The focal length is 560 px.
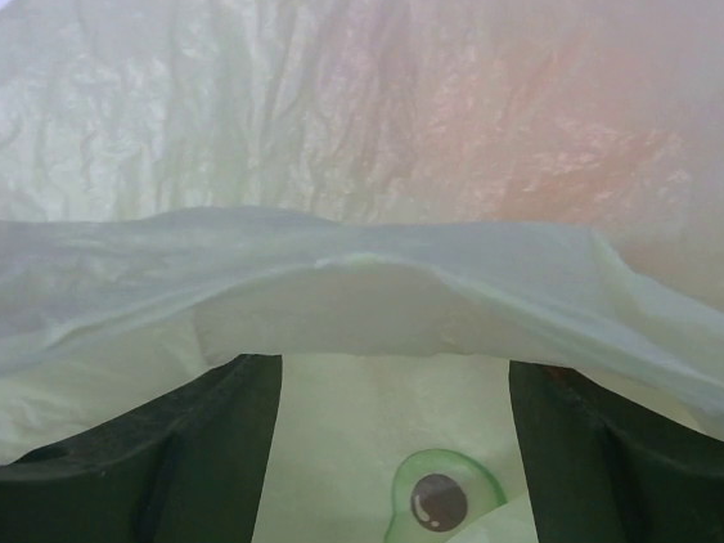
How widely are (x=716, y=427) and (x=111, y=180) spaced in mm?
318

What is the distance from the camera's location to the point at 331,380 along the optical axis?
257 millimetres

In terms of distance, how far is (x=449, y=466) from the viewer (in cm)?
23.0

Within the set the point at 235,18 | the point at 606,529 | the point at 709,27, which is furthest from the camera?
the point at 235,18

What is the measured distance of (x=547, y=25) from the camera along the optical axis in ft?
0.712

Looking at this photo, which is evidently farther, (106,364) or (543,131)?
(106,364)

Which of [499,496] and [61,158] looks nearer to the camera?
[499,496]

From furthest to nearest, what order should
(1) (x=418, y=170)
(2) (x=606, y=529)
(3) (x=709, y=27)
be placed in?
(1) (x=418, y=170) > (3) (x=709, y=27) > (2) (x=606, y=529)

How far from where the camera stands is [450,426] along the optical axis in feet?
0.767

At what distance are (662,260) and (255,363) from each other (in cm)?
16.1

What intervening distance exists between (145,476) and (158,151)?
277 mm

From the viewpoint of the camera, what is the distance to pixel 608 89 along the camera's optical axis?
0.206 metres

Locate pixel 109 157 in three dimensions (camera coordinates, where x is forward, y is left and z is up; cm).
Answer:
(32.8, 14.2, 6.4)

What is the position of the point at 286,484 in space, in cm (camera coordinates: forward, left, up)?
(25.4, 3.4, -9.7)

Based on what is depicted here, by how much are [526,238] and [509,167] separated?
0.031 meters

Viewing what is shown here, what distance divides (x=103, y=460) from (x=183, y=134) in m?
0.269

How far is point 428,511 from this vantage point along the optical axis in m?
0.231

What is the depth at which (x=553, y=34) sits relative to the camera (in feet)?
0.709

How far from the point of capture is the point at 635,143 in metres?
0.207

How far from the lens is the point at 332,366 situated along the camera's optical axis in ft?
0.842

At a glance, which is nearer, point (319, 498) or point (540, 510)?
point (540, 510)

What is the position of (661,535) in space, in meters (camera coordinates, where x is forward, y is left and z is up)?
(0.062, -0.035, -0.031)

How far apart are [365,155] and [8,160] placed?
8.70 inches
